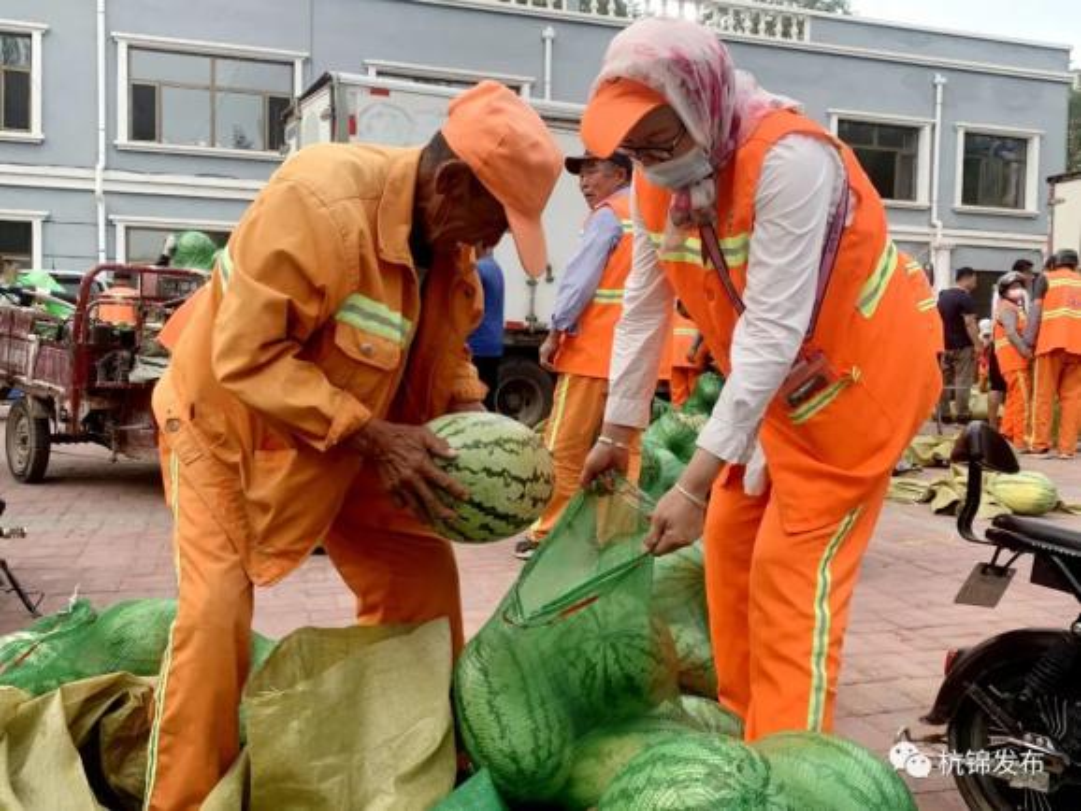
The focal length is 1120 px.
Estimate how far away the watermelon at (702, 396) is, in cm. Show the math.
Edge pixels: (716, 373), (693, 414)
Real size ~ 23.6 cm
Size in pixels = sqrt((716 - 693)**2 + (414 - 373)**2) = 47 px
Depth = focal length * real size / size in pixels = 1120 * 23.6 / 47 = 562.4 cm
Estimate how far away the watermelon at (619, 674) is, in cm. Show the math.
Edge pixels: (575, 695), (670, 634)
Real size ~ 25.6 cm
Size in pixels = sqrt((670 - 575)**2 + (695 - 634)**2) = 113 px
Depth = focal length * real size / size in pixels = 1120 * 25.6 / 113 = 253.7 cm
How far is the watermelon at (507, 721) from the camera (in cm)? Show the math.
Edge pixels: (498, 619), (518, 802)
Real size ~ 39.5 cm
Size in pixels = sqrt((518 - 498)**2 + (802 - 619)**2) = 184 px
Depth = focal length * real size / size in pixels = 1120 * 39.5 / 184 = 240.4 cm
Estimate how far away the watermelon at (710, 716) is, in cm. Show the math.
Edge pixels: (680, 704), (742, 726)
Real size ~ 16.6 cm
Size in pixels = sqrt((742 - 680)**2 + (726 - 704)**2) = 66 px
Depth = focal length * real size / size in pixels = 1120 * 16.6 / 66 = 281.7 cm
